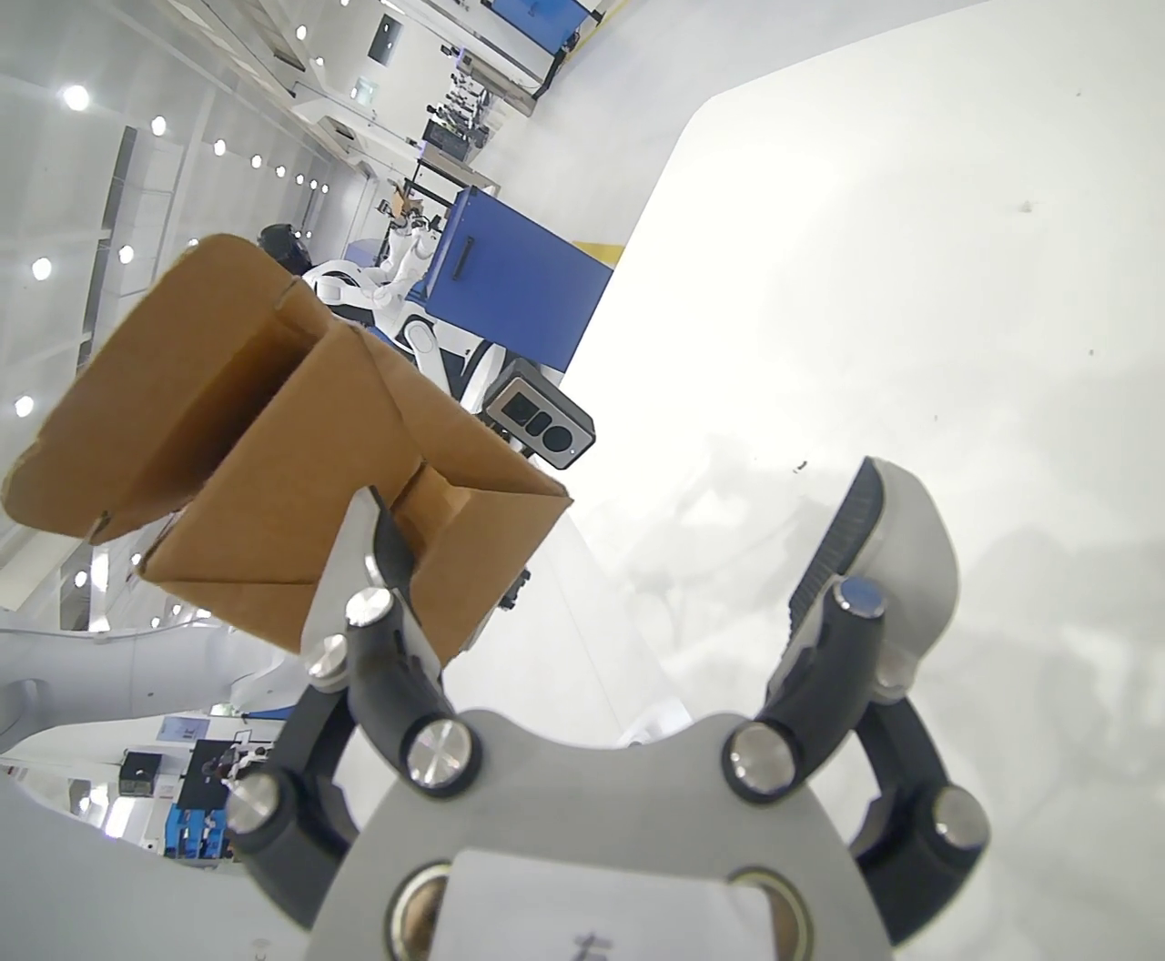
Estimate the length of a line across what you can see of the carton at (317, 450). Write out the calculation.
Real span ≈ 8.4 cm
Endpoints: (201, 607), (393, 349)
Apparent span = √((393 - 201)² + (607 - 349)²) = 322 px
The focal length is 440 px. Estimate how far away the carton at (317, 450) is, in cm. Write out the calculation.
Distance = focal length × real span / apparent span = 440 × 8.4 / 322 = 11.5 cm
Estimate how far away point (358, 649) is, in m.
0.077
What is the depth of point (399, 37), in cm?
443.5
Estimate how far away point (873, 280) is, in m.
0.321
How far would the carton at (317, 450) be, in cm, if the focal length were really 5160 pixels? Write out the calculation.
Distance = focal length × real span / apparent span = 5160 × 8.4 / 322 = 134.6 cm
